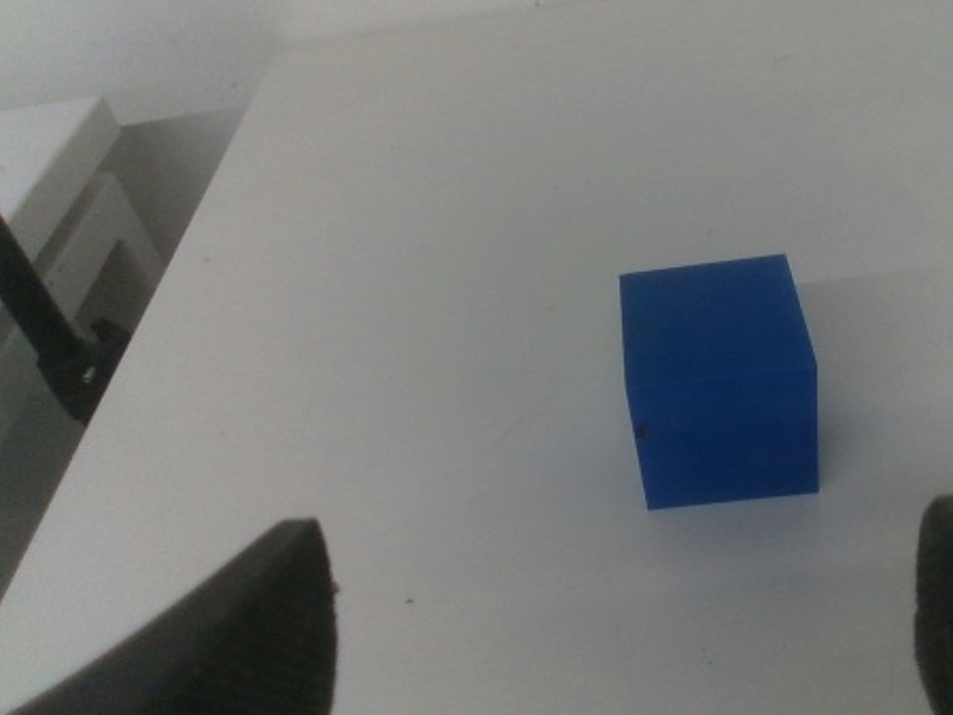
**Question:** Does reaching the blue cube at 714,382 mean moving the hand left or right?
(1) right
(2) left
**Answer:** 1

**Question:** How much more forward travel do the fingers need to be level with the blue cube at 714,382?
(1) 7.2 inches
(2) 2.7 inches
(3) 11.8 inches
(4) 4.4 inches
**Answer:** 4

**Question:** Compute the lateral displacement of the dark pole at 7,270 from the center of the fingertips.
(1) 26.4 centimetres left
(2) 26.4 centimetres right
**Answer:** 1

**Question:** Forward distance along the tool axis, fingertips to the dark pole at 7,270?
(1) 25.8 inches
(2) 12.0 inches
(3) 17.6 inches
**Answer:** 2

